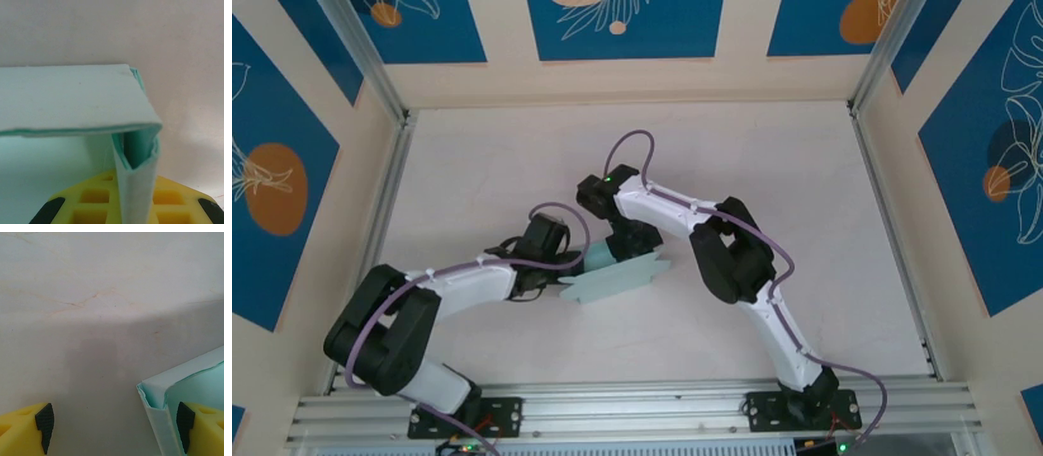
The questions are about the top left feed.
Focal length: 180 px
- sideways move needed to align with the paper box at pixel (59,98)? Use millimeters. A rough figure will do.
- The lateral shift required before the jaws line up with the paper box at pixel (59,98) is 18 millimetres to the left.
